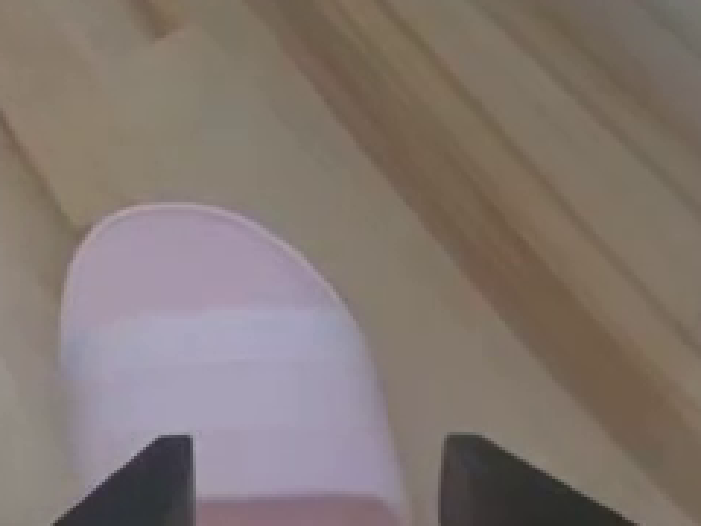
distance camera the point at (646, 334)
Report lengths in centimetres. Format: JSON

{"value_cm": 34.5}

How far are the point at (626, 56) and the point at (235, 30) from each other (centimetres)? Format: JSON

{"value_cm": 16.3}

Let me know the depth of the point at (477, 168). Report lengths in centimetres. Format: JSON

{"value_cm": 37.7}

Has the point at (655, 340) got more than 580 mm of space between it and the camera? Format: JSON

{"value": false}

